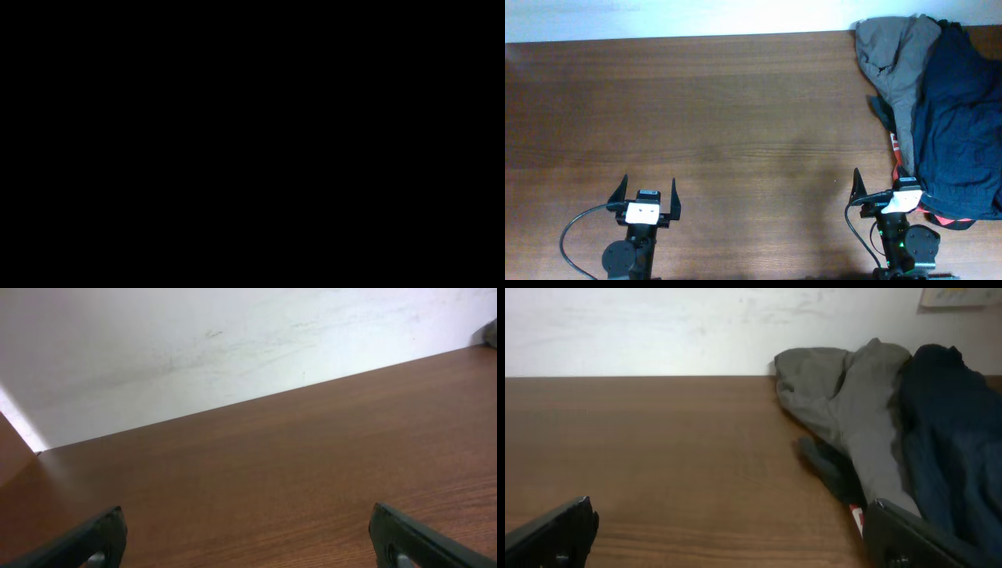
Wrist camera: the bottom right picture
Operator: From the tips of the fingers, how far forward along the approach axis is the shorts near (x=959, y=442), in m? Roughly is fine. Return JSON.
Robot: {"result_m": 0.17}
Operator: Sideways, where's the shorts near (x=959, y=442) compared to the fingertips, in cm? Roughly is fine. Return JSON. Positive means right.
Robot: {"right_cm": 22}
